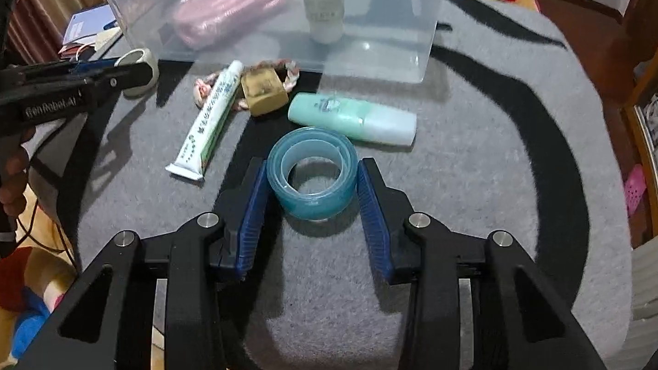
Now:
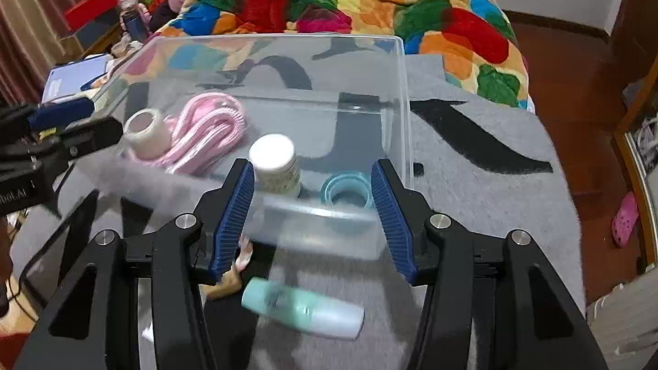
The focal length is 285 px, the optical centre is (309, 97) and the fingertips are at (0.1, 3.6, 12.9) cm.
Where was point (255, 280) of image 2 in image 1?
[303, 94]
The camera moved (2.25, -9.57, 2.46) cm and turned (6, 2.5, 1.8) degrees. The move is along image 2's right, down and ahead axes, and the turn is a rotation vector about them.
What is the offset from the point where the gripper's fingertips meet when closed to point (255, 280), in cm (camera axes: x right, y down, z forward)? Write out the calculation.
Match in image 1: (303, 94)
Lens distortion: too large to triangulate
Depth ≈ 14.6 cm
Right of the camera ≈ -3.3 cm
Down from the camera ≈ 11.2 cm
From the fingertips = (right, down, depth) - fingertips = (-3.3, 11.2, 14.6) - (0.1, 3.6, 12.9) = (-3.4, 7.6, 1.7) cm
Would the fingertips close on that exact spot? no
